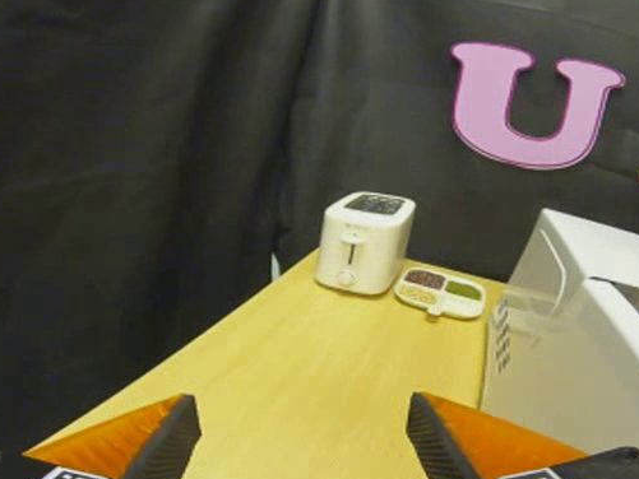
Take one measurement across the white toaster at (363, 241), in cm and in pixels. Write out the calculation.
Physical span ≈ 13.8 cm
Edge pixels: (321, 235), (406, 249)
Span in the image = √((406 − 321)² + (249 − 235)²) = 86 px
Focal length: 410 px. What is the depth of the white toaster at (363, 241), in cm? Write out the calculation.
Depth = focal length × physical span ÷ span in the image = 410 × 13.8 ÷ 86 = 65.8 cm
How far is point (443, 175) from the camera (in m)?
0.75
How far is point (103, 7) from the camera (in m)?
0.43
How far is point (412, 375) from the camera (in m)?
0.49
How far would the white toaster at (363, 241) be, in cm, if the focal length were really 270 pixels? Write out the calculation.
Depth = focal length × physical span ÷ span in the image = 270 × 13.8 ÷ 86 = 43.3 cm
